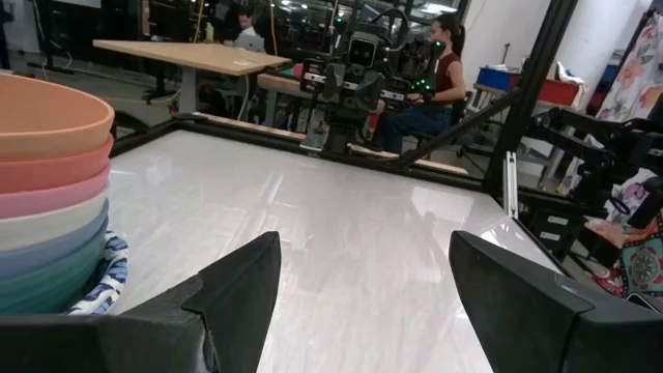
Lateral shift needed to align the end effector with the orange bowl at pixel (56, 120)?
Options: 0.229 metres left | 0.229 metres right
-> 0.229 metres left
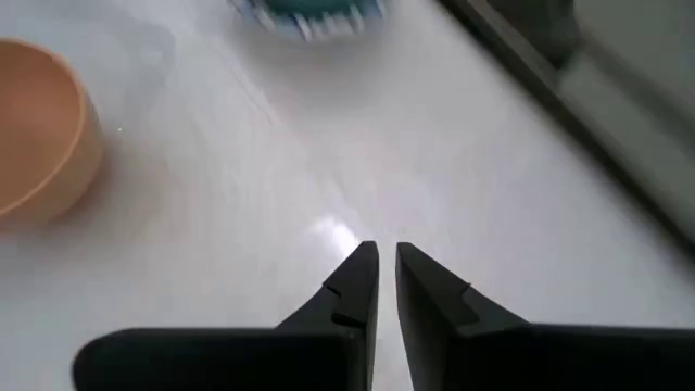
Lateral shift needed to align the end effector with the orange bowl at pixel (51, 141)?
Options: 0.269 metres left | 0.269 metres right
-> 0.269 metres left
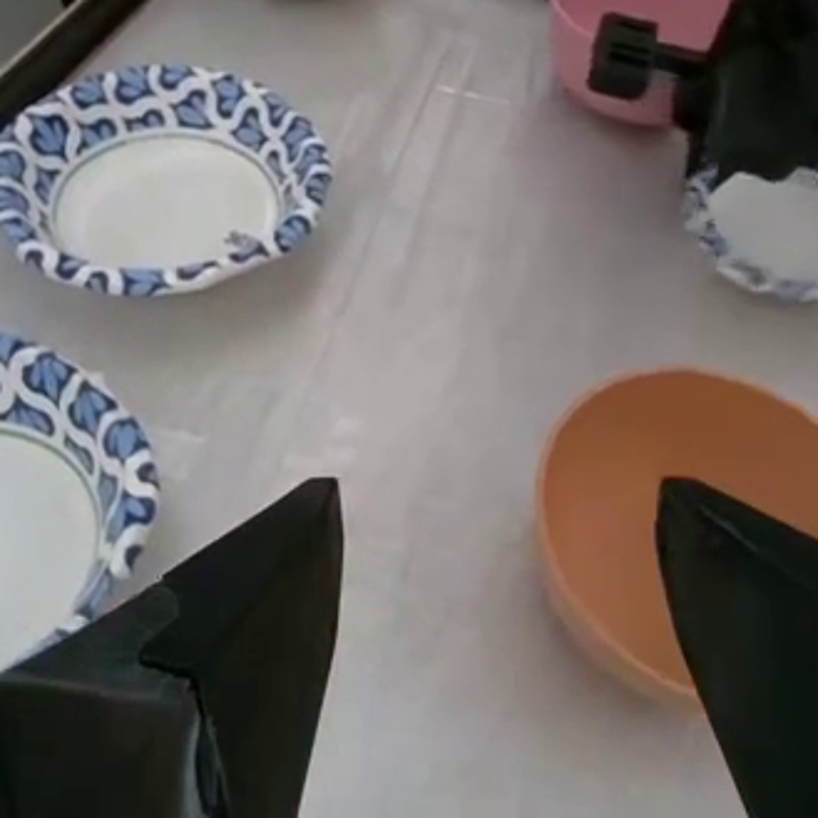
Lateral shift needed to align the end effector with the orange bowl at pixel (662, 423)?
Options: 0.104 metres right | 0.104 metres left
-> 0.104 metres right
